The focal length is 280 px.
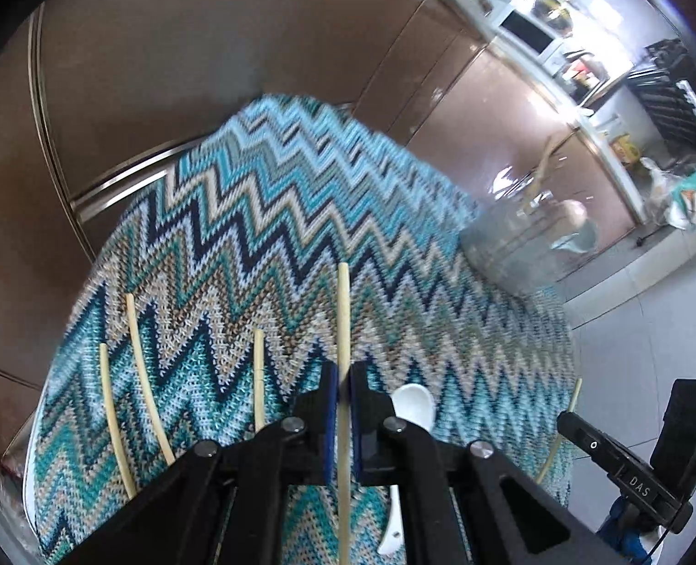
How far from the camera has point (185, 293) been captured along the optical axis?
16.3 centimetres

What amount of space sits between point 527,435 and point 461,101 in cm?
108.9

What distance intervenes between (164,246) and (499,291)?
1.178ft

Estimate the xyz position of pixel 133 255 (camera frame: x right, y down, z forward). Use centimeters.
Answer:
(-14.7, -2.0, 15.1)

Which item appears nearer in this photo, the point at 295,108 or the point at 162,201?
the point at 162,201

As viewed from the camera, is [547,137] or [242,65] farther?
[547,137]

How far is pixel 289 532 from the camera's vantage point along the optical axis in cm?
11.6

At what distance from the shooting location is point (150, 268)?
0.157 metres

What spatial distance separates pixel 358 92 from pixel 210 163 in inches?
16.57

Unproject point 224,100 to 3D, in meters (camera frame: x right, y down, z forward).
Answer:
(-0.150, -0.227, 0.269)

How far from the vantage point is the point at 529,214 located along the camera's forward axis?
251mm

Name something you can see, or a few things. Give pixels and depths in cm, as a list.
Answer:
- white spoon [411,405]: 17.9 cm
- zigzag cloth [274,243]: 21.3 cm
- bamboo chopstick [344,316]: 12.6 cm

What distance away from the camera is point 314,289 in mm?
209

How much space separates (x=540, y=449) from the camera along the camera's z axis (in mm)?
233

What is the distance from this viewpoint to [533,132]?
0.753 meters

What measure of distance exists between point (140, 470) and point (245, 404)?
0.082m

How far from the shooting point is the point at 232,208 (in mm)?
209

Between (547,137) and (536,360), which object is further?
(547,137)
